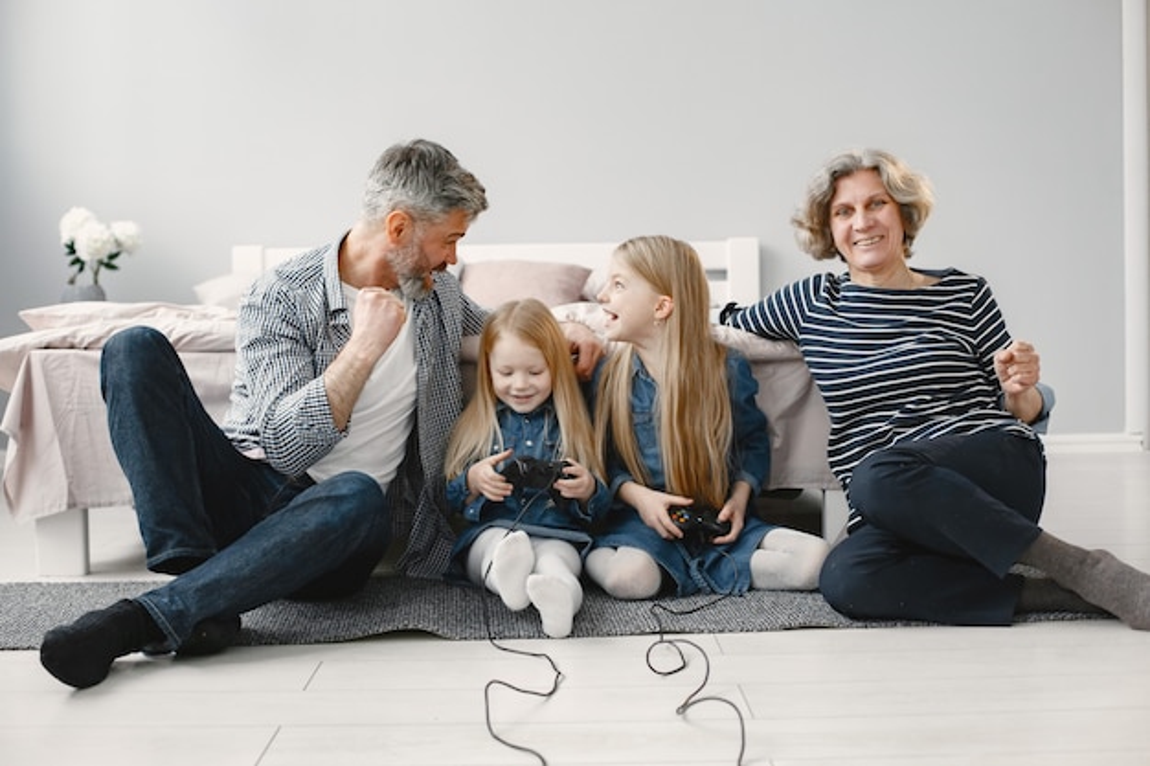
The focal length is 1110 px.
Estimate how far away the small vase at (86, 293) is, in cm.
365.8
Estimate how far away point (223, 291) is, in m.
3.485
